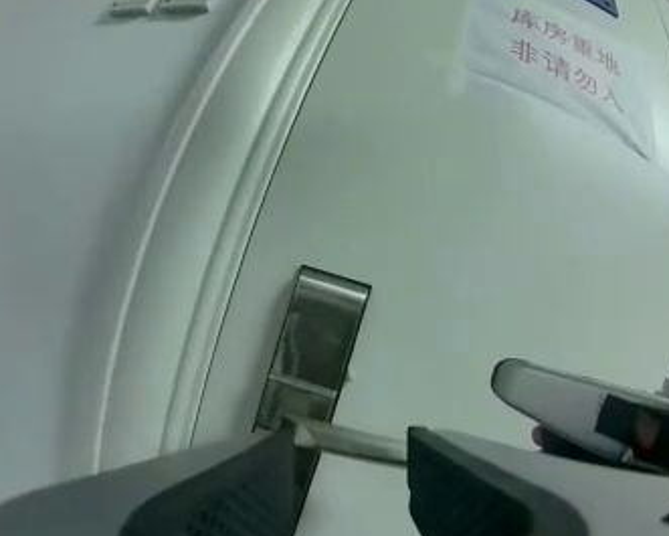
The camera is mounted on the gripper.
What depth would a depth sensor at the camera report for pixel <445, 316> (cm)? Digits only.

28.1

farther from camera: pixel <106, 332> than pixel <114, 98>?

no

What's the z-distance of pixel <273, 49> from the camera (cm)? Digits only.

31.1

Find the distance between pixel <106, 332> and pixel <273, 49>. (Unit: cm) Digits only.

35.6

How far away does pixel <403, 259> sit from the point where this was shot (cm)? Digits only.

28.9

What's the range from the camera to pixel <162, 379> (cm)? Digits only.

26.6

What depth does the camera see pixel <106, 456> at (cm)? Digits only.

24.7

